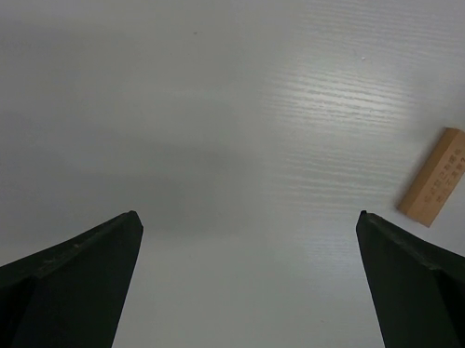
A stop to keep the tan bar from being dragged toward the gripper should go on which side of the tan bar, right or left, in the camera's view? Left
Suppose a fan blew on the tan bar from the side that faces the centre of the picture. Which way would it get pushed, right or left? Right
